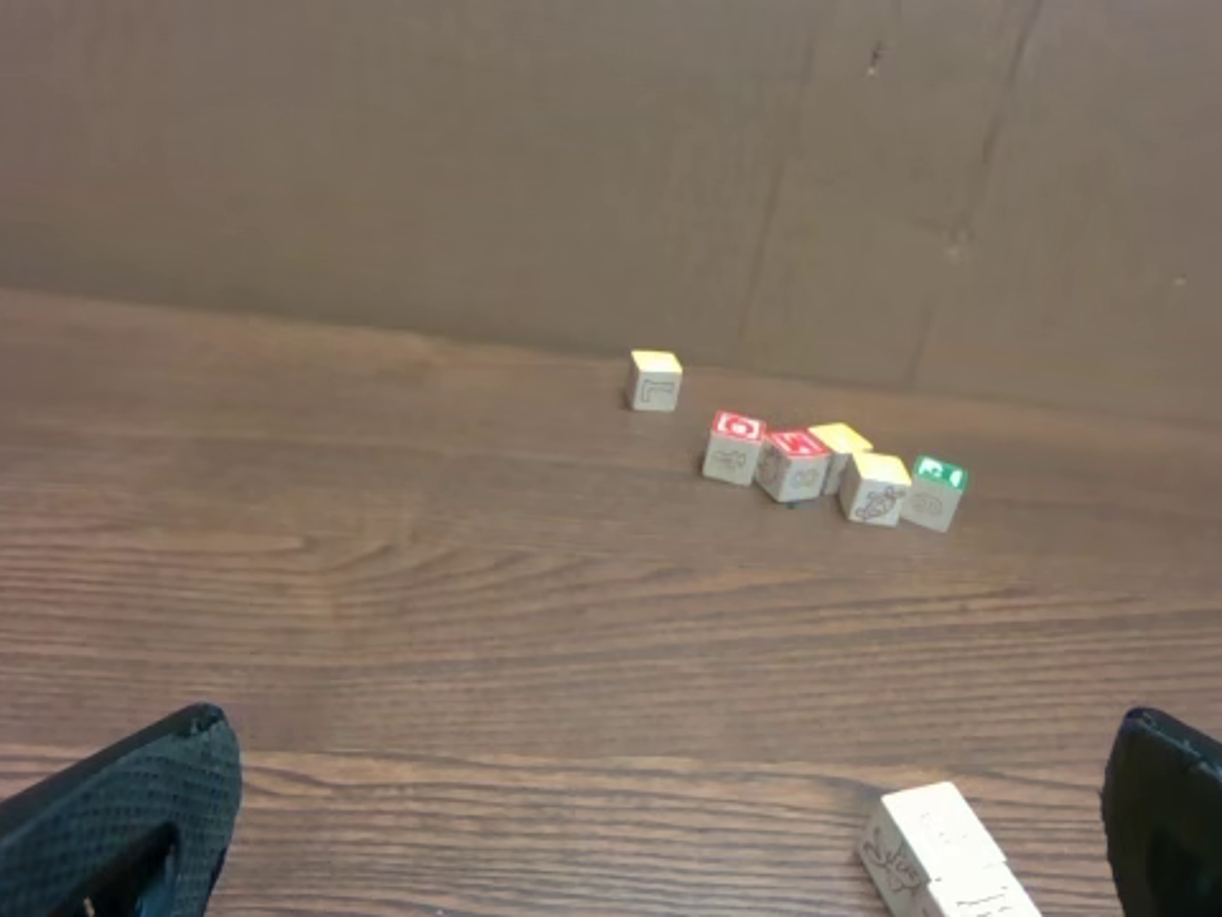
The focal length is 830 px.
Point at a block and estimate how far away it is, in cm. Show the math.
Location: (739, 431)
Opposite edges: (727, 479), (743, 415)
Size in the image = √((743 − 727)² + (479 − 415)²) = 66 px
True size ≈ 3.8 cm
Distance from the camera = focal length × true size ÷ size in the image = 830 × 3.8 ÷ 66 = 47.8 cm
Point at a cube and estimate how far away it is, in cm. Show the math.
Location: (874, 487)
Opposite edges: (868, 524), (882, 454)
Size in the image = √((882 − 868)² + (524 − 454)²) = 71 px
True size ≈ 4.1 cm
Distance from the camera = focal length × true size ÷ size in the image = 830 × 4.1 ÷ 71 = 47.9 cm
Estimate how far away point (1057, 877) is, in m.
0.29
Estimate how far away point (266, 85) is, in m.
0.51
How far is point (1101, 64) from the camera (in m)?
0.56
